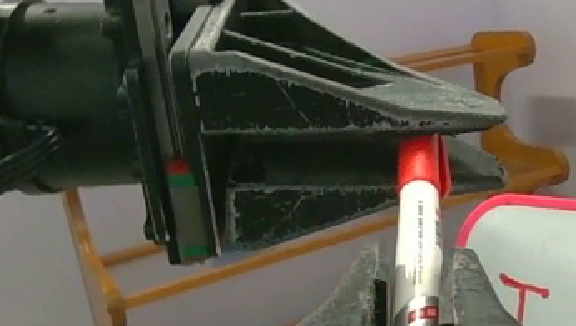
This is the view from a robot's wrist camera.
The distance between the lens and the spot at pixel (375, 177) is 0.20 metres.
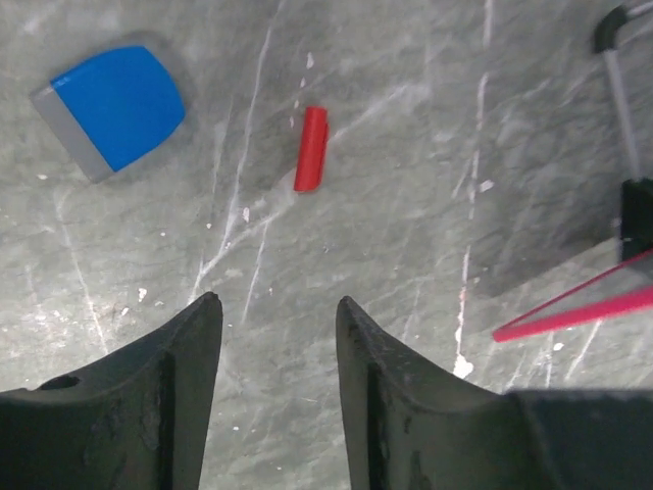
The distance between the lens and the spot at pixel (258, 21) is 0.20 metres.
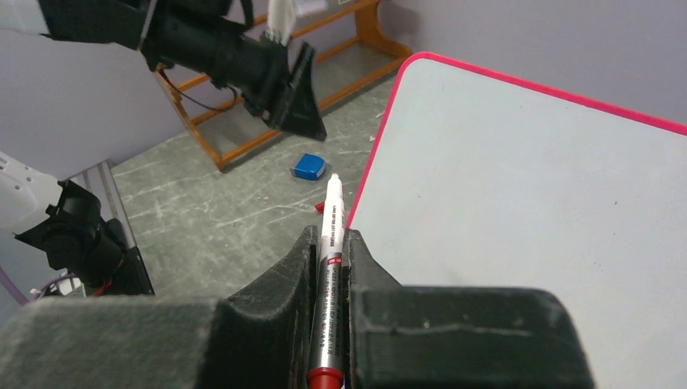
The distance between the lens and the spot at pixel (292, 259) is 0.11 metres.
